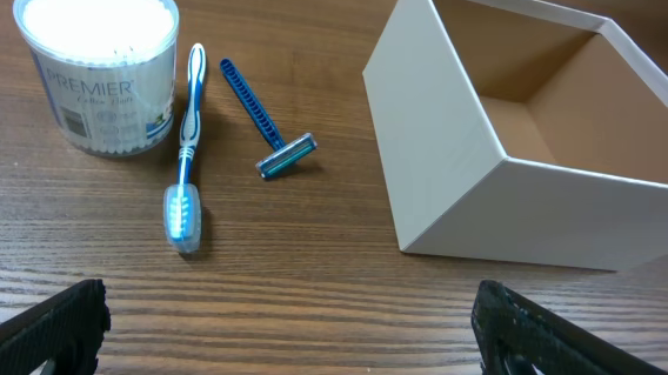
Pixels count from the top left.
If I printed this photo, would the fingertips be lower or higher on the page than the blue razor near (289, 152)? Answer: lower
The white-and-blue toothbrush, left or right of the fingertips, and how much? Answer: 0.059 m to the left
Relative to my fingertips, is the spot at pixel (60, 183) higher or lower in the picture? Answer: higher
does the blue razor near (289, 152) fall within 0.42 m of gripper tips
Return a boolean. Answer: true
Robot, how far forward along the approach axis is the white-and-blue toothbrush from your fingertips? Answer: 0.104 m
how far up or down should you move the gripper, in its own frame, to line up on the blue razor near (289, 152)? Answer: 0.035 m down
